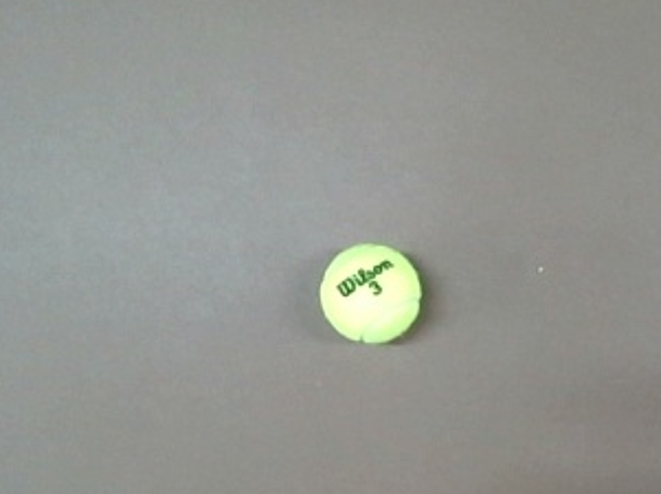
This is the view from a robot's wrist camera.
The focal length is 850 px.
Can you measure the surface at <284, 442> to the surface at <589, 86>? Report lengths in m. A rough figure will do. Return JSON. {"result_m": 0.34}
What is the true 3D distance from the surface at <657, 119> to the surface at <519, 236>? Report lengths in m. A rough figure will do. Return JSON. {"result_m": 0.13}
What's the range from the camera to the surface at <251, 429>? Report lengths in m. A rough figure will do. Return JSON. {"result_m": 0.64}
